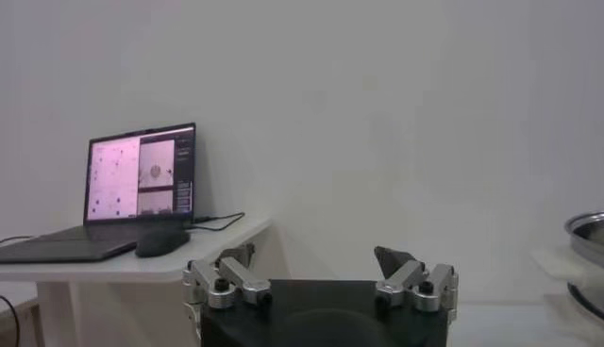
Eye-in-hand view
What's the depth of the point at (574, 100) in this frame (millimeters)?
~561 mm.
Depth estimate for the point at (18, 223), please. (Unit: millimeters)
~1029 mm.
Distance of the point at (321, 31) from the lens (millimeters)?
~698 mm.
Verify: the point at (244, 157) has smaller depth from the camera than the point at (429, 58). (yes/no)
No.
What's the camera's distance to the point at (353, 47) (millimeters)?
~679 mm.
